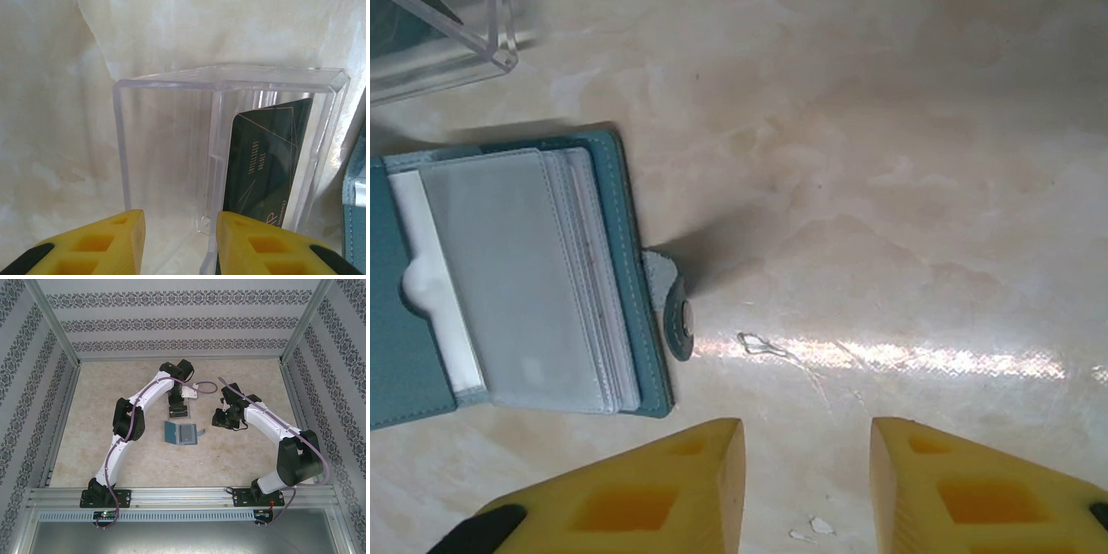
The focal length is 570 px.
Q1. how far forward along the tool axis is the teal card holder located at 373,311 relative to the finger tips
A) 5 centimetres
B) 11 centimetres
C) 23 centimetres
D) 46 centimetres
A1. B

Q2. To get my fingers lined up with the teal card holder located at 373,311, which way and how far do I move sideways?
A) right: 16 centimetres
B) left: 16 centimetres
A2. B

